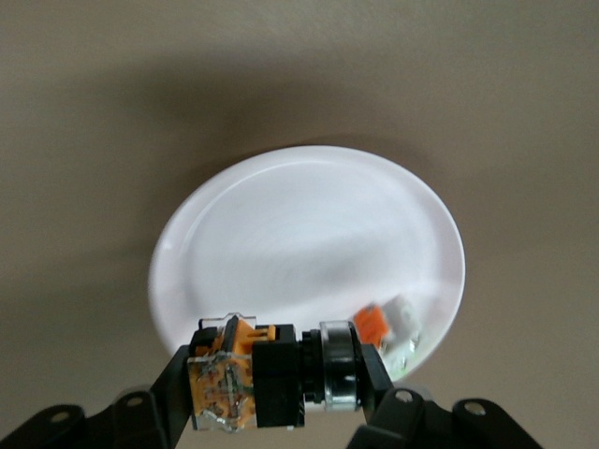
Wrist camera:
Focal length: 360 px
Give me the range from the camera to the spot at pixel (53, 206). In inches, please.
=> 8.0 inches
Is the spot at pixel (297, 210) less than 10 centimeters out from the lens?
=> No
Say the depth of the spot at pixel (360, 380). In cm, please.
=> 14.0 centimeters
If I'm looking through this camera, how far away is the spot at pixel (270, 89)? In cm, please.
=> 18.8 centimeters
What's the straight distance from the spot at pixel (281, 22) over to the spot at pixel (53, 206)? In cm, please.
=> 15.9 centimeters
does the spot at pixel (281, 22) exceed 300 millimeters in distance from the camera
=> No
